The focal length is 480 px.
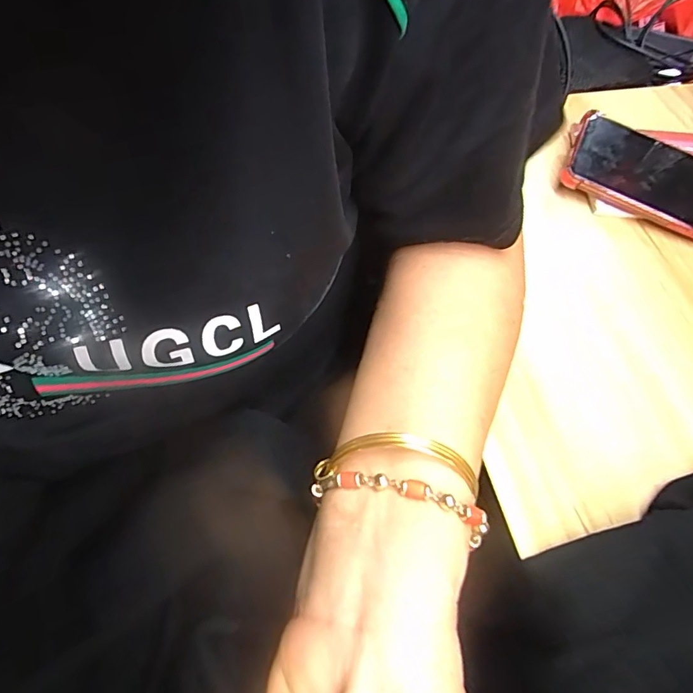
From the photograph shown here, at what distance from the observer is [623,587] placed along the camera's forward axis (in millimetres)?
238

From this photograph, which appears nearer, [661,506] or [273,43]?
[273,43]

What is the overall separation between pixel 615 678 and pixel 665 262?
281mm

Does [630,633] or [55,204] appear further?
[630,633]

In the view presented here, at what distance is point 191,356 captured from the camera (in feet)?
0.65

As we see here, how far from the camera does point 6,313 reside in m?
0.16

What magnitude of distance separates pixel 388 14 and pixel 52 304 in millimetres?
150

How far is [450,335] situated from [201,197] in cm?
12.5

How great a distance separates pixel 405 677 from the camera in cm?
14.3

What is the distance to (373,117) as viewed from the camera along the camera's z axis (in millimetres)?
172

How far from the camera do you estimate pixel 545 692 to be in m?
0.23

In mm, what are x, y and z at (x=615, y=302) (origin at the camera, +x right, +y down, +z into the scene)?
(189, -33, 345)

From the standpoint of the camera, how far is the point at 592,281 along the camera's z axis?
35.3cm

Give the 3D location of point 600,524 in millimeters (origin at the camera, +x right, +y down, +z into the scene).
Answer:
(137, 96, 274)

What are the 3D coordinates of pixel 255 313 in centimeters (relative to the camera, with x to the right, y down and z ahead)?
(-3.8, -1.4, 19.8)

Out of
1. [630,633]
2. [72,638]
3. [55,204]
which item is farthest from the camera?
[72,638]

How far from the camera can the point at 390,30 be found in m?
0.14

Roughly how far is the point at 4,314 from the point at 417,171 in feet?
0.55

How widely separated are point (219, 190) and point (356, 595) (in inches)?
5.46

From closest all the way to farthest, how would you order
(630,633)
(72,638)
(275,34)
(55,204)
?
(275,34) < (55,204) < (630,633) < (72,638)

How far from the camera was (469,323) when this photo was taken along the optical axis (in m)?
0.23

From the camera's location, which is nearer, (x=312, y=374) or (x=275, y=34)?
(x=275, y=34)

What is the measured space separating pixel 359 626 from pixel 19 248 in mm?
164
